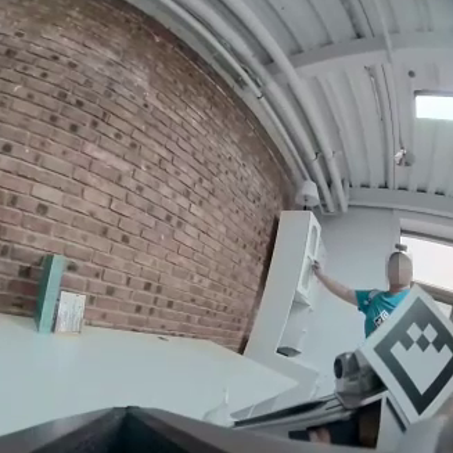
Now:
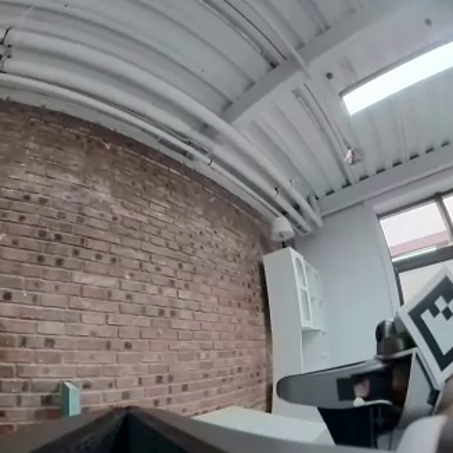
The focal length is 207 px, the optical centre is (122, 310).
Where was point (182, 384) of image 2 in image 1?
[168, 299]
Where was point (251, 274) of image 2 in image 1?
[264, 223]
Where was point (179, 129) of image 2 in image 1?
[240, 51]
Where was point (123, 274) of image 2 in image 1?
[140, 164]
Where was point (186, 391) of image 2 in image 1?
[170, 308]
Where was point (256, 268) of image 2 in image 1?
[271, 219]
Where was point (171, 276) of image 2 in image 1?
[188, 186]
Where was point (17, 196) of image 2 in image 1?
[45, 54]
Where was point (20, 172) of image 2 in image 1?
[54, 34]
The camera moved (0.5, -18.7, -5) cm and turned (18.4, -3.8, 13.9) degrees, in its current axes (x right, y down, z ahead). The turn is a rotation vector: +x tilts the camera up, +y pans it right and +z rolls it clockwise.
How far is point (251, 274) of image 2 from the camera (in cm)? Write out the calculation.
Same point in image 1: (264, 223)
Lens distortion: too large to triangulate
Depth ≈ 156.2 cm
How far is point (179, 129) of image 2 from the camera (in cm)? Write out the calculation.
Same point in image 1: (240, 51)
Lens distortion: too large to triangulate
Depth ≈ 106.7 cm
